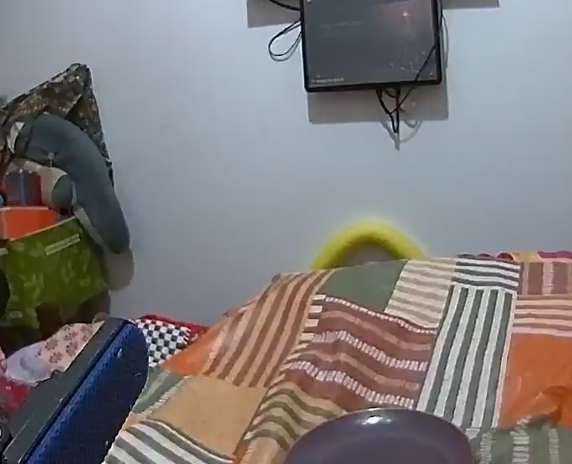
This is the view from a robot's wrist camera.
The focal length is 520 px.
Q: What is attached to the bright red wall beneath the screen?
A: The wall is not bright red but a pale bluish-white, and dark cables hang beneath the screen.
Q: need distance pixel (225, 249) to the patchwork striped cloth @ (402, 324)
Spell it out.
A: one hundred seven centimetres
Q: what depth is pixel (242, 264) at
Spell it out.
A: one hundred seventy-three centimetres
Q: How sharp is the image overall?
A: Somewhat soft and slightly grainy.
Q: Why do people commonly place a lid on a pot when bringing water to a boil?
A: A lid retains heat and steam, which helps the water boil more quickly.
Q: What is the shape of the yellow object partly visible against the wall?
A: The visible part of the yellow object forms a curved arch.
